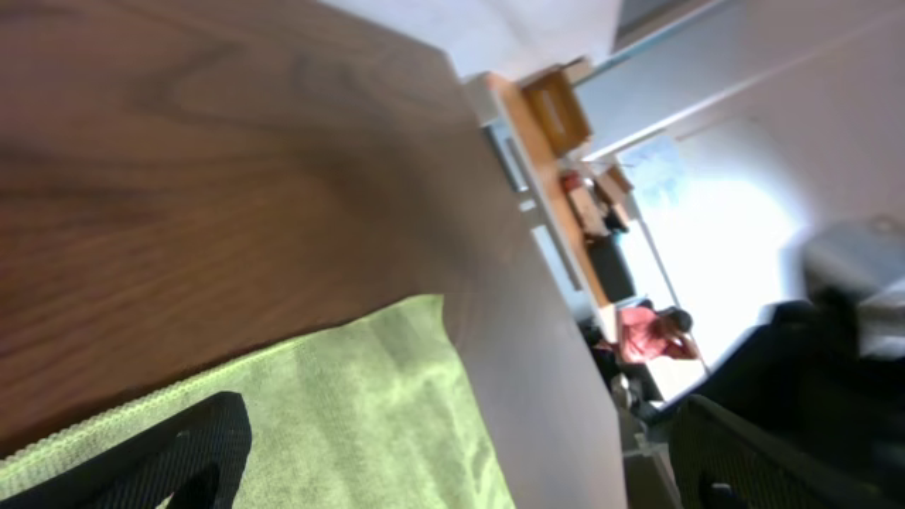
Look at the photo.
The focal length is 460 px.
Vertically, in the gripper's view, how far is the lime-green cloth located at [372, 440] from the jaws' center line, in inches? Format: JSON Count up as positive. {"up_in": -5.7}
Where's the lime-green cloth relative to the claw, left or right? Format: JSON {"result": "left"}
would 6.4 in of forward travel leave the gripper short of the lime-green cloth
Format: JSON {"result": false}
